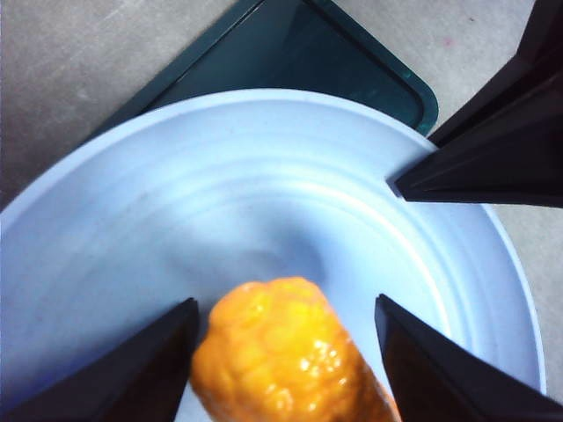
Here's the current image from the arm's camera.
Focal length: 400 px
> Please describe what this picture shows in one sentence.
A shiny, bumpy orange object lies between dark gripper fingers over a pale blue dish, with a flat dark item on the grey surface behind it.
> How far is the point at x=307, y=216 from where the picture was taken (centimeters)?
15
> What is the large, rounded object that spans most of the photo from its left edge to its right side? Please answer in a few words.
A pale blue dish
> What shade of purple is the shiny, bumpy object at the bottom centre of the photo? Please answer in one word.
Orange
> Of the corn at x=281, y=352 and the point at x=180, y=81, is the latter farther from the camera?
yes
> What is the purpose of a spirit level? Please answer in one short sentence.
A spirit level shows whether a surface is horizontal or vertical.
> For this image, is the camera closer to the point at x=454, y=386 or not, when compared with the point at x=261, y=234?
yes
